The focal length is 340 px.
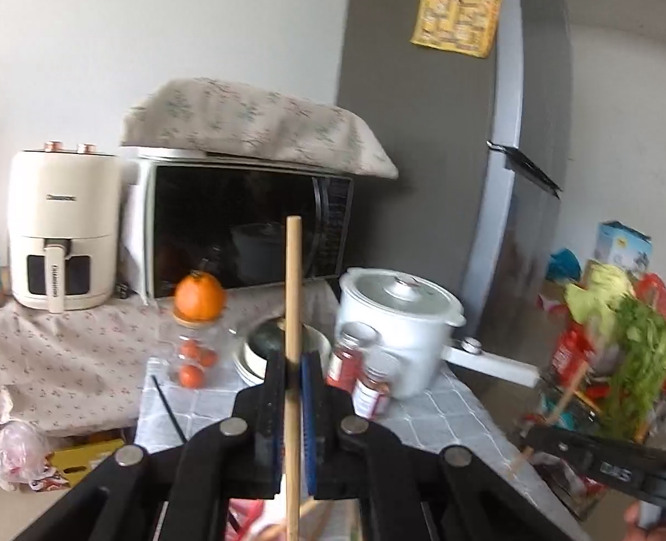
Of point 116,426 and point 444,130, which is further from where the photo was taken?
point 444,130

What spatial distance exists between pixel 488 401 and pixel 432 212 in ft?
2.444

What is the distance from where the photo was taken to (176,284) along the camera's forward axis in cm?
55.3

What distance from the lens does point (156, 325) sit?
58.8cm

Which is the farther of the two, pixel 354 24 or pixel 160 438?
pixel 354 24

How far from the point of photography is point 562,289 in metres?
2.267

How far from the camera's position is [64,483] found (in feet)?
1.435

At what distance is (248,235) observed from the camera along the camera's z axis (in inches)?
24.69

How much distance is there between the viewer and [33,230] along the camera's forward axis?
0.388 metres

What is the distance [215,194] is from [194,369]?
0.302 metres

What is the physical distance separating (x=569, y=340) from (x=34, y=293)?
99.2cm

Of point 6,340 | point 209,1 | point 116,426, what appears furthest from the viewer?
point 209,1

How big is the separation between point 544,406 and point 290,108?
0.794m

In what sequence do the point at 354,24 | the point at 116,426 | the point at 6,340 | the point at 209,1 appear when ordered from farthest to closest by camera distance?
the point at 354,24, the point at 209,1, the point at 116,426, the point at 6,340

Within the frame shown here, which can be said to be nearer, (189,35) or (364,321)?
(364,321)

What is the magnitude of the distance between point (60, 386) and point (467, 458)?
0.689m

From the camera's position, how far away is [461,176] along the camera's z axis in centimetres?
73.6

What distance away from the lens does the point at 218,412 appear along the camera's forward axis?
46.8cm

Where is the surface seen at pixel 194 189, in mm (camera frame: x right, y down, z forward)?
(-230, -138, 517)

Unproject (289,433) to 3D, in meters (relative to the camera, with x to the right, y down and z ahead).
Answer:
(-0.015, 0.060, 0.113)

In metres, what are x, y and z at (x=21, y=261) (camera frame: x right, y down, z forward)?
(-0.532, -0.019, 0.392)

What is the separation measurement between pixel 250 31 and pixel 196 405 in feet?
3.099

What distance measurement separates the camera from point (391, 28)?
79.5cm
